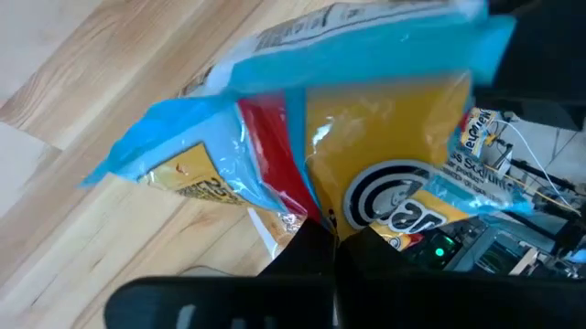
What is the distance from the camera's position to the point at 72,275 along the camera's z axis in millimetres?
278

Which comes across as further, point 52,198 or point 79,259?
point 79,259

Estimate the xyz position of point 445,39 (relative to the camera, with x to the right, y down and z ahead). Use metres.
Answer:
(0.032, -0.028, 0.064)

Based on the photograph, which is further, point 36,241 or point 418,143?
point 36,241

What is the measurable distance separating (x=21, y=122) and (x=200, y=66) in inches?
5.15

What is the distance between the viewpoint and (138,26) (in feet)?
0.703

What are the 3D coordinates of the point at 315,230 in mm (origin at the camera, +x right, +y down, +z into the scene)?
(5, 17, 81)

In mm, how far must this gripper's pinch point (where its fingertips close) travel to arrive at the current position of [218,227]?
271

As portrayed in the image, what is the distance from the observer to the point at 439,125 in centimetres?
6.6

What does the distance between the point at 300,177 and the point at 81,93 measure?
21.8 centimetres

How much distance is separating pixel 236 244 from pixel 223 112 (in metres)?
0.335

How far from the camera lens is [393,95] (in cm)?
6.5

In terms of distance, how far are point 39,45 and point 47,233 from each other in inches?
6.05

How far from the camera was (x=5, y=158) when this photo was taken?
20.8 cm

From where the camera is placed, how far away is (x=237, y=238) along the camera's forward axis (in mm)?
380

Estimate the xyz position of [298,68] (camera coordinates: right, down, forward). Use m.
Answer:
(0.000, -0.023, 0.070)

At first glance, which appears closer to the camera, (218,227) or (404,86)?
(404,86)

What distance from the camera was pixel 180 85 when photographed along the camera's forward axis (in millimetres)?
251

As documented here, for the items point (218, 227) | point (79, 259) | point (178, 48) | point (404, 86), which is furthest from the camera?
point (218, 227)

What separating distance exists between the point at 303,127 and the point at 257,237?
352 millimetres

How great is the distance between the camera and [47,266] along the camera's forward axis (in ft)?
0.854

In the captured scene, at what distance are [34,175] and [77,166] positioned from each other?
0.027 meters

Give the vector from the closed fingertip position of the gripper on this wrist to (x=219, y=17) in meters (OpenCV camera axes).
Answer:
(-0.074, -0.141, 0.133)

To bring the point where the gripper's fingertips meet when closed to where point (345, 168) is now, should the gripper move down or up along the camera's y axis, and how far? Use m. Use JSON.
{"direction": "up", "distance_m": 0.018}

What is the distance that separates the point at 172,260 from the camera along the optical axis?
13.29 inches

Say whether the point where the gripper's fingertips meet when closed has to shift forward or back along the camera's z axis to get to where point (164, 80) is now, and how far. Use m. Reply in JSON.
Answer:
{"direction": "forward", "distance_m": 0.133}

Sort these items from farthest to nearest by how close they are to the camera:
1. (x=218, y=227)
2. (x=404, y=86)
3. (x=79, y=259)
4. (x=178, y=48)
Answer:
(x=218, y=227)
(x=79, y=259)
(x=178, y=48)
(x=404, y=86)
